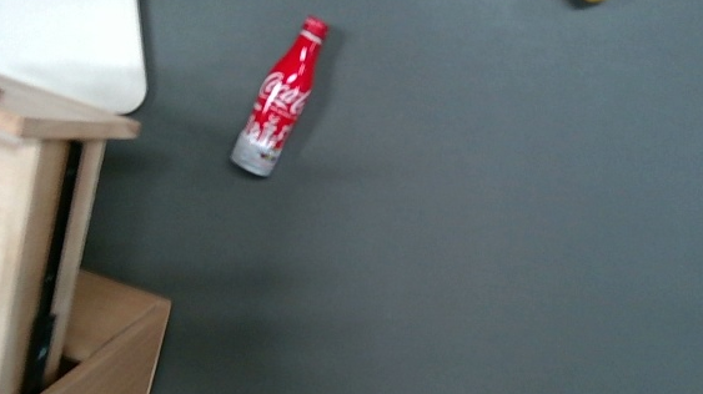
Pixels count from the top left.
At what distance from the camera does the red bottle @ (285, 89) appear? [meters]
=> Maybe 0.558 m.
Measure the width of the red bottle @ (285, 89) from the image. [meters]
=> I'd put it at 0.053 m.
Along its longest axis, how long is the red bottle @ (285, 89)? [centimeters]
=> 19.4 cm.
